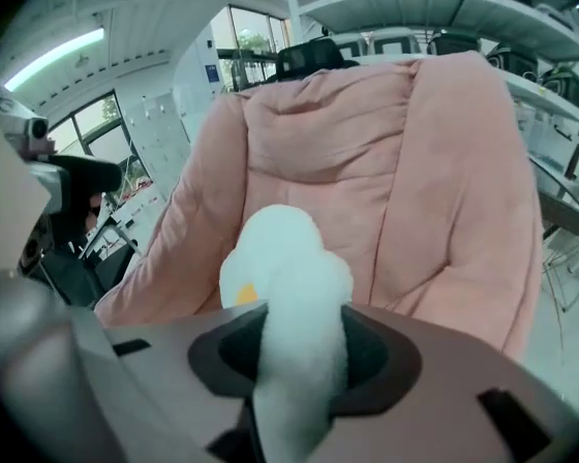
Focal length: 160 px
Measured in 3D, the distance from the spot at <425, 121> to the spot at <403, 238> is 166 millimeters.
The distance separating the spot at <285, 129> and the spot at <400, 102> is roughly 215 millimeters.
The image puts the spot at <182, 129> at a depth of 2472 millimeters.
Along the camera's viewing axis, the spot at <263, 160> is 349 millimeters out.
